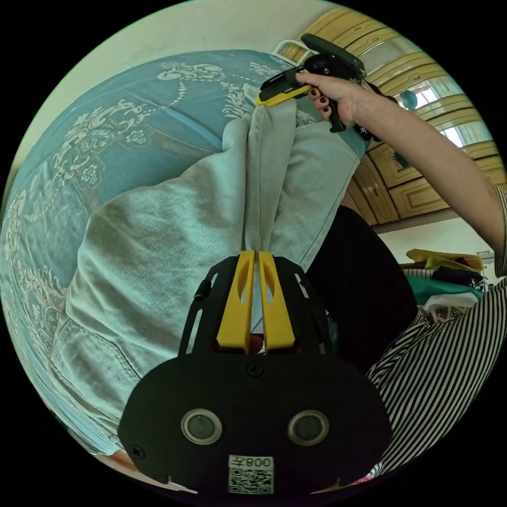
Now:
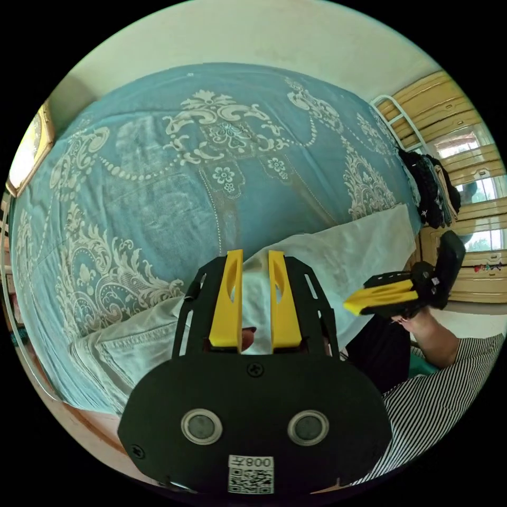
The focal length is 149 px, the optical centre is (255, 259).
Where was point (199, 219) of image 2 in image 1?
[76, 220]
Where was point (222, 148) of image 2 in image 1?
[89, 152]
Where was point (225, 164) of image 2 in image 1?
[90, 163]
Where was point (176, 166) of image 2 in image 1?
[59, 188]
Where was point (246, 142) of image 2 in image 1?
[108, 135]
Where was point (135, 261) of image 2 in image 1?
[51, 281]
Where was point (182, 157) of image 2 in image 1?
[63, 179]
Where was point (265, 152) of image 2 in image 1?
[124, 132]
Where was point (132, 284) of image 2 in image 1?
[54, 302]
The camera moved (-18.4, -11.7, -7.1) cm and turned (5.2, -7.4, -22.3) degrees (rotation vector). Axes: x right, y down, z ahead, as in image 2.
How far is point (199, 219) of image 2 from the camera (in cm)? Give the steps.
In image 1: (76, 220)
Lens distortion: too large to triangulate
Depth ≈ 28.3 cm
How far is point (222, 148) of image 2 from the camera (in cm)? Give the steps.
In image 1: (89, 152)
Lens distortion: too large to triangulate
Depth ≈ 29.5 cm
